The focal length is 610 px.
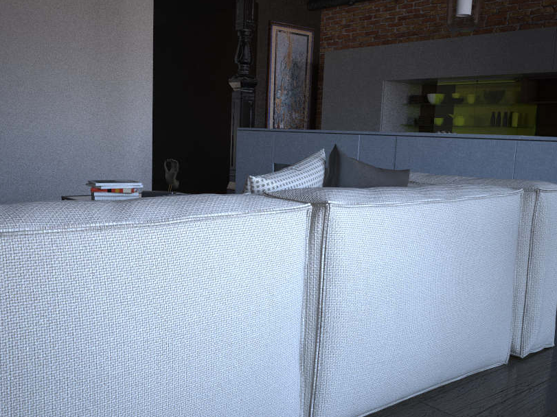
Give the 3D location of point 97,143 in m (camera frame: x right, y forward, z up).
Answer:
(-1.96, 6.57, 0.71)

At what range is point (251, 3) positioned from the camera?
210 inches

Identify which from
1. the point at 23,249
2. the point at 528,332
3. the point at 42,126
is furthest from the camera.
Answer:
the point at 42,126

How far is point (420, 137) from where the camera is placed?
148 inches

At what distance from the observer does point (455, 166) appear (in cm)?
360

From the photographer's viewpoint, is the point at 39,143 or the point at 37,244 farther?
the point at 39,143

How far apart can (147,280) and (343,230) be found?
0.58 m

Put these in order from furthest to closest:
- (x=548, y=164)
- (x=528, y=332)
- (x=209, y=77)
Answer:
(x=209, y=77)
(x=548, y=164)
(x=528, y=332)

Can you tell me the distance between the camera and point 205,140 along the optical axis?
8.84 meters

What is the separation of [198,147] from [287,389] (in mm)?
7673

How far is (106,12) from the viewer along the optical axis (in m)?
6.47

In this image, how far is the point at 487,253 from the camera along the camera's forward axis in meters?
2.04

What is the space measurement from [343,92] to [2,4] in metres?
3.78

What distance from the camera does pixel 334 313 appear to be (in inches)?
63.2

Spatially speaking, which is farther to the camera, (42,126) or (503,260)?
(42,126)

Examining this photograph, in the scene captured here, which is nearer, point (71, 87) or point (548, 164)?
point (548, 164)

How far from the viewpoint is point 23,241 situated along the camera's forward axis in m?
1.07

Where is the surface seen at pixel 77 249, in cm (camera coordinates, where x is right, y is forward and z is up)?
(-38, 113, -8)

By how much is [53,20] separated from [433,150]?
4.29 metres

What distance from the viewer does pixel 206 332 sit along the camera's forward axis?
4.24ft

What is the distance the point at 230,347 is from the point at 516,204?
1304mm

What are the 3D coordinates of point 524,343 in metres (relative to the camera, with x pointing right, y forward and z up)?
(0.93, 2.33, -0.51)

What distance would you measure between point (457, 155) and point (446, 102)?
129 inches
